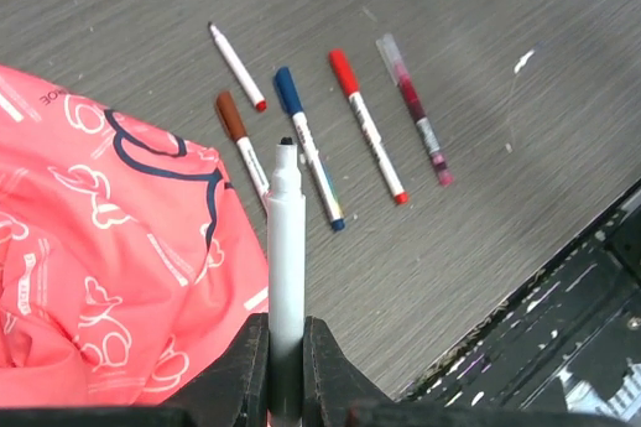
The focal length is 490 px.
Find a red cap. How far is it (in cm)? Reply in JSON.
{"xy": [342, 67], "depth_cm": 40.2}
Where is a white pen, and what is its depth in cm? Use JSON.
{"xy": [220, 40], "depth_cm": 39.2}
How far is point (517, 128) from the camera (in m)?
0.43
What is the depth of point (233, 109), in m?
0.38
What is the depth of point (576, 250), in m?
0.42
